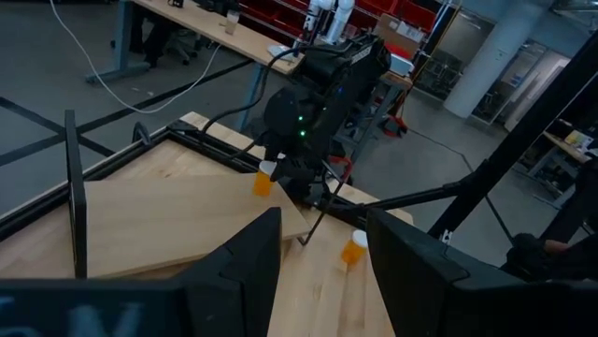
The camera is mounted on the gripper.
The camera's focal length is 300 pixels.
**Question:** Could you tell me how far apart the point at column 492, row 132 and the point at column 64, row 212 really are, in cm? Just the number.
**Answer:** 650.5

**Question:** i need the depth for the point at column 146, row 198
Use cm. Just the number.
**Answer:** 53.3

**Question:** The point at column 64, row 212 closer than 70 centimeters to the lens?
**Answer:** Yes

